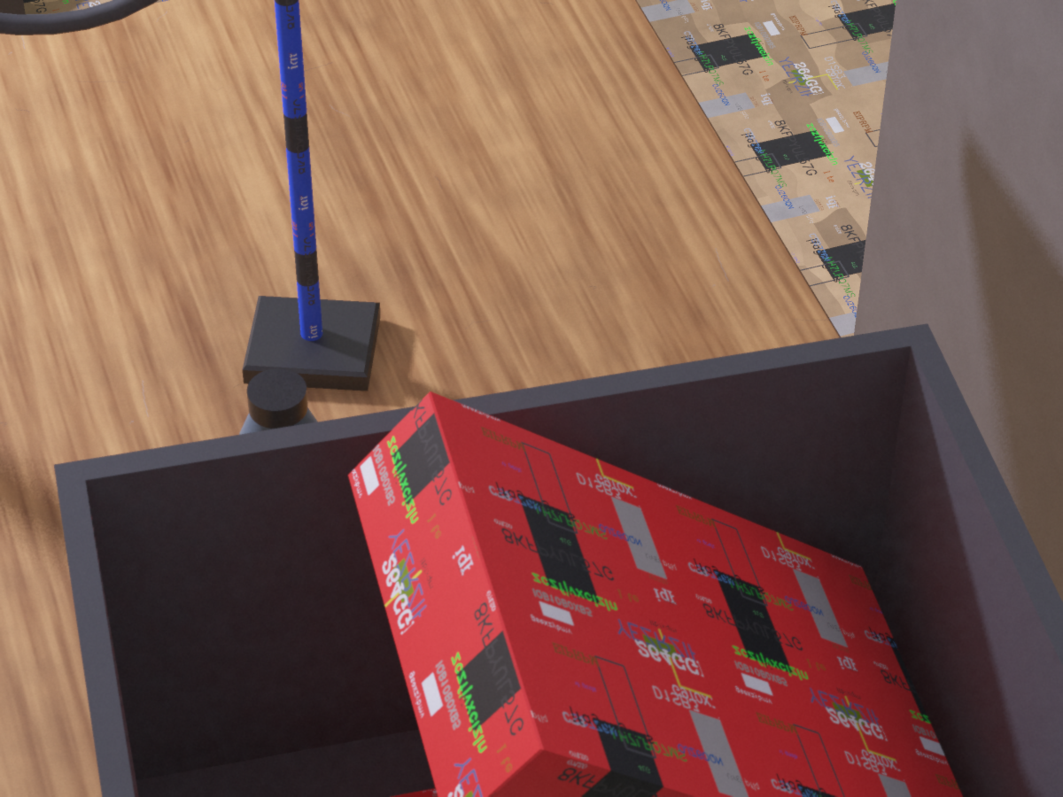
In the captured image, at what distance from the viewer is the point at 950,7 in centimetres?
189.3

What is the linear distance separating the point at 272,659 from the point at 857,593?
10.95 inches

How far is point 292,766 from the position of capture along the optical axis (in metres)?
1.312

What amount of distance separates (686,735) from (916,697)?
197mm

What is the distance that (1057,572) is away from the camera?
1.943 m

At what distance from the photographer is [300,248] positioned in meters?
1.455

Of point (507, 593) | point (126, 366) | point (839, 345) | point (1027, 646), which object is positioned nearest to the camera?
point (507, 593)

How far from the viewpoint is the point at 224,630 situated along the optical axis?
1.242m

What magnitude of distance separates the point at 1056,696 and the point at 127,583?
0.415m

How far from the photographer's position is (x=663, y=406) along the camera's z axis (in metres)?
1.202

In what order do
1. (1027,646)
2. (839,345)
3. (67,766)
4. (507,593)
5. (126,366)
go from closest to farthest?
(507,593), (1027,646), (839,345), (67,766), (126,366)

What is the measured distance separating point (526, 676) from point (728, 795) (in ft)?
0.338

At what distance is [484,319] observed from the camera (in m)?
1.540

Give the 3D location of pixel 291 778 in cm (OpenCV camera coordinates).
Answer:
(-11.8, 18.7, 130.7)

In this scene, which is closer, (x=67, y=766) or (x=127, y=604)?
(x=127, y=604)

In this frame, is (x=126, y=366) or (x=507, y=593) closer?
(x=507, y=593)

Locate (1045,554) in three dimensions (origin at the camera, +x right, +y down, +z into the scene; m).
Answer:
(0.378, 0.115, 1.955)

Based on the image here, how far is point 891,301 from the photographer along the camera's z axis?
213.2cm

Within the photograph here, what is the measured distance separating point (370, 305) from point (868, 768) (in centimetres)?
49.9

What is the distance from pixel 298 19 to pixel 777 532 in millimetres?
363

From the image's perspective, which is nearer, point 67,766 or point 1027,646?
point 1027,646

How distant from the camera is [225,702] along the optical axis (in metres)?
1.279

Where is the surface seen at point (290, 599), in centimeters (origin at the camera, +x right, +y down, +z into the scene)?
(-11.2, 9.4, 123.7)
